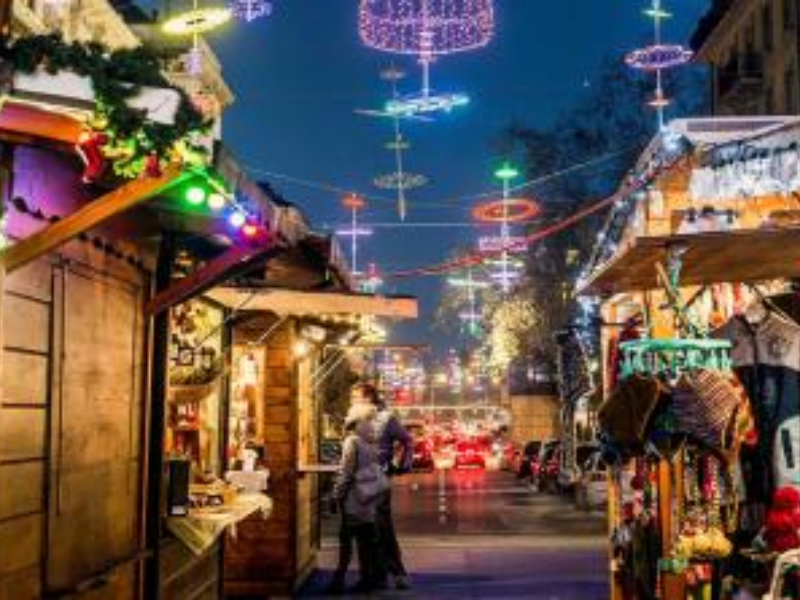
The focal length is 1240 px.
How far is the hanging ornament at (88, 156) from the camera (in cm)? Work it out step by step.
Opposite edges: (90, 130), (91, 183)
Real size ≈ 25.1 cm
Size in pixels = √((91 - 90)² + (183 - 130)²) = 53 px
Depth = focal length × real size / size in pixels = 1240 × 25.1 / 53 = 587.2 cm
